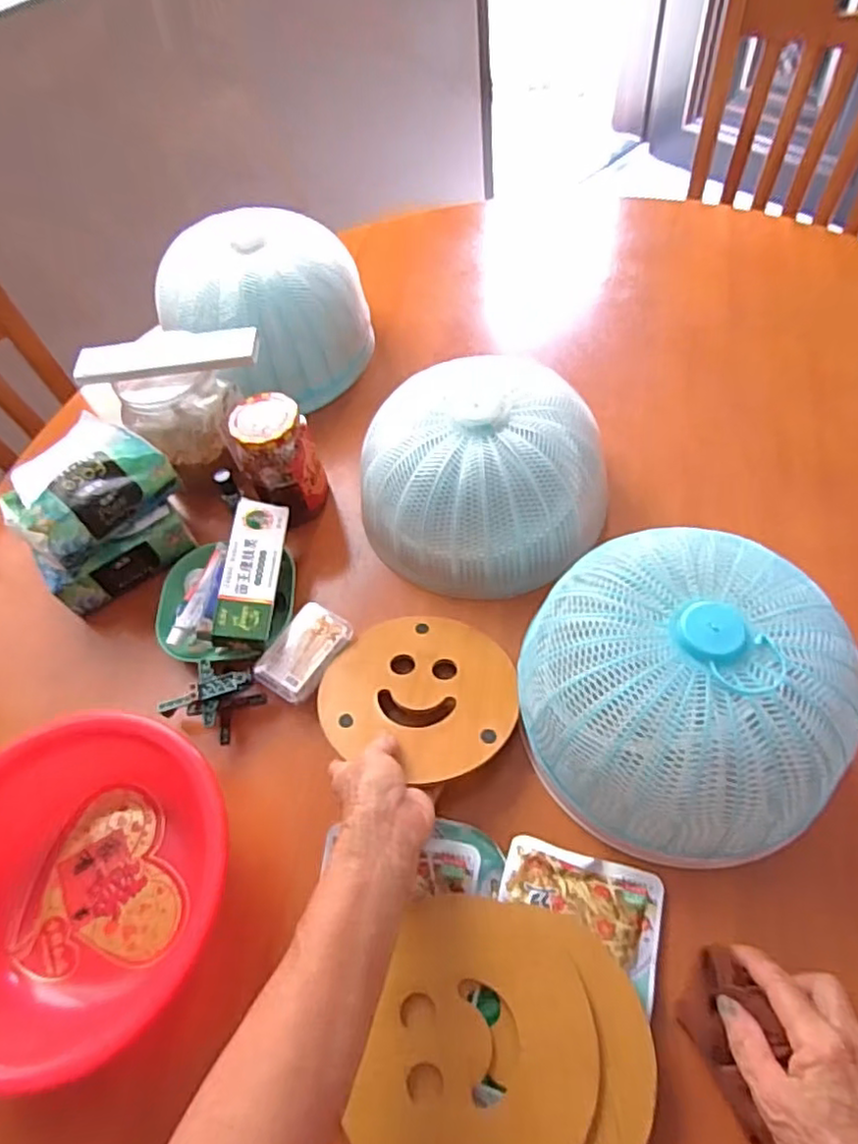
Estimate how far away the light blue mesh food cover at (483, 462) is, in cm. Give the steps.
Edge pixels: (359, 476), (607, 478)
True size ≈ 22.9 cm
Size in the image = sqrt((607 - 359)^2 + (478 - 476)^2) = 248 px
Focal length ≈ 660 px
Depth = focal length * true size / size in the image = 660 * 22.9 / 248 = 60.9 cm
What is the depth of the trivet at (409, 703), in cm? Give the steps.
Edge pixels: (316, 702), (518, 702)
True size ≈ 16.7 cm
Size in the image = 518 - 316 = 202 px
Depth = focal length * true size / size in the image = 660 * 16.7 / 202 = 54.6 cm
